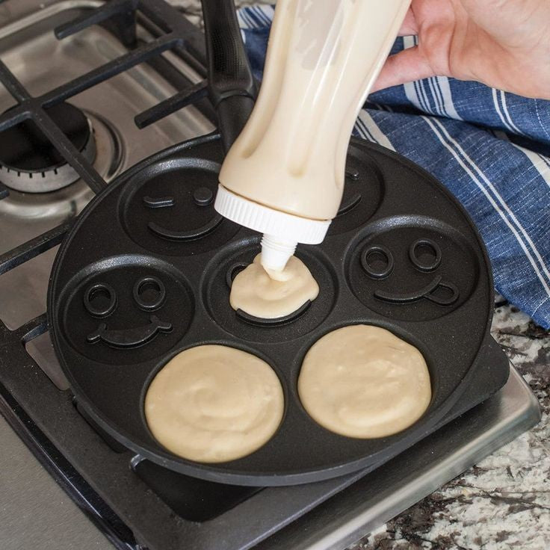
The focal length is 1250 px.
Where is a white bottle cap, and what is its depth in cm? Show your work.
Location: (270, 220)
Edges: (215, 200), (323, 238)
Apparent size = sqrt((323 - 215)**2 + (238 - 200)**2) = 114 px
Physical size ~ 6.0 cm
Distance = focal length * physical size / apparent size = 1250 * 6.0 / 114 = 65.8 cm
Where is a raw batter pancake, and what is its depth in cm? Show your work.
Location: (214, 403)
Edges: (145, 411), (282, 397)
Apparent size = sqrt((282 - 145)**2 + (411 - 397)**2) = 138 px
Physical size ~ 7.8 cm
Distance = focal length * physical size / apparent size = 1250 * 7.8 / 138 = 70.7 cm
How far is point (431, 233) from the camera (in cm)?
78.3
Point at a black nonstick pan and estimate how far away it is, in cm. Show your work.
Location: (190, 270)
Edges: (48, 304), (489, 297)
Apparent size = sqrt((489 - 48)**2 + (304 - 297)**2) = 441 px
Physical size ~ 26.5 cm
Distance = focal length * physical size / apparent size = 1250 * 26.5 / 441 = 75.1 cm
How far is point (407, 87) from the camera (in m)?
0.907
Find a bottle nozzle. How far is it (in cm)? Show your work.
Location: (276, 252)
Edges: (266, 270), (284, 239)
Apparent size = sqrt((284 - 266)**2 + (270 - 239)**2) = 36 px
Physical size ~ 2.0 cm
Distance = focal length * physical size / apparent size = 1250 * 2.0 / 36 = 69.4 cm
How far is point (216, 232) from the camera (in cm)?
78.3
